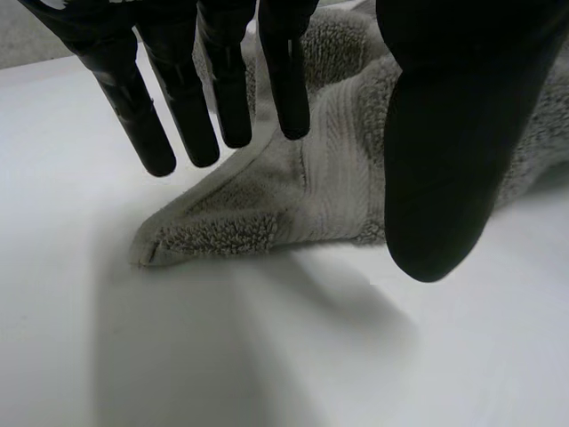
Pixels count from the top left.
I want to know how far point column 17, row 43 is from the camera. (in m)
0.547 metres
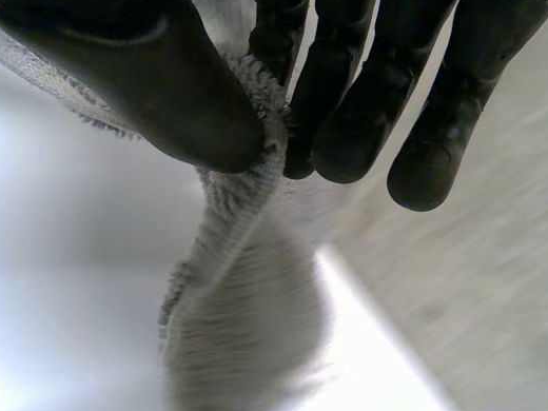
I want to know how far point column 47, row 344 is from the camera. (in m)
0.383 metres
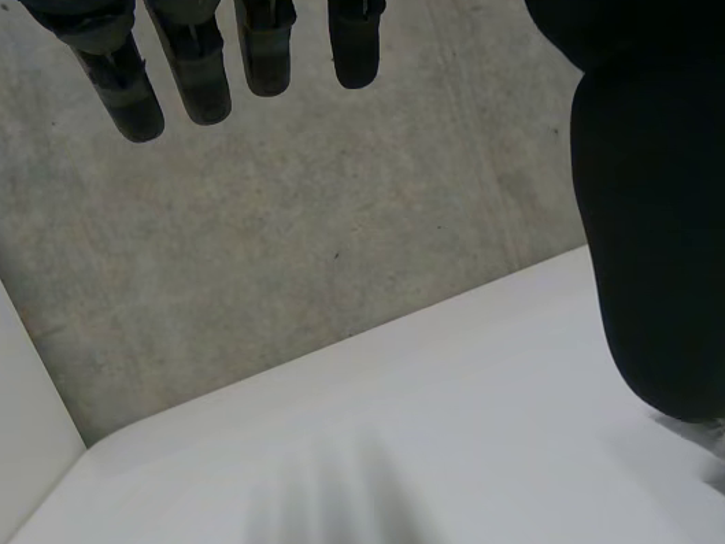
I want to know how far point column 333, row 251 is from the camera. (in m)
0.649 metres
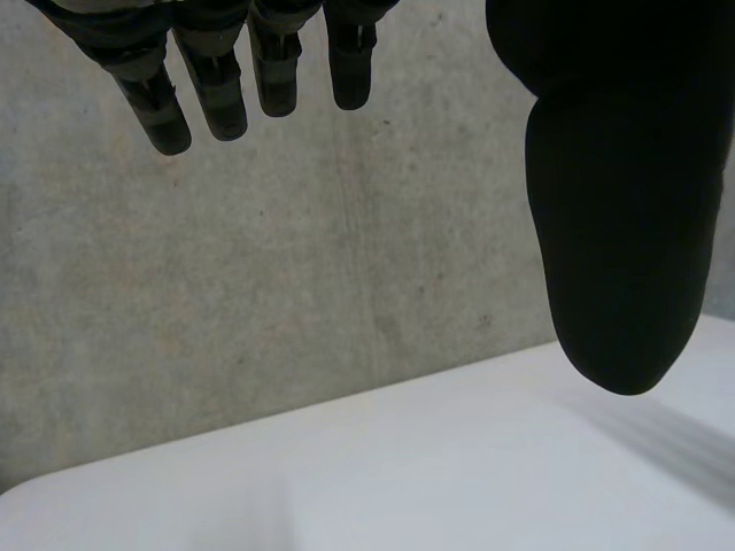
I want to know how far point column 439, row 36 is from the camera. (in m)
0.693 metres
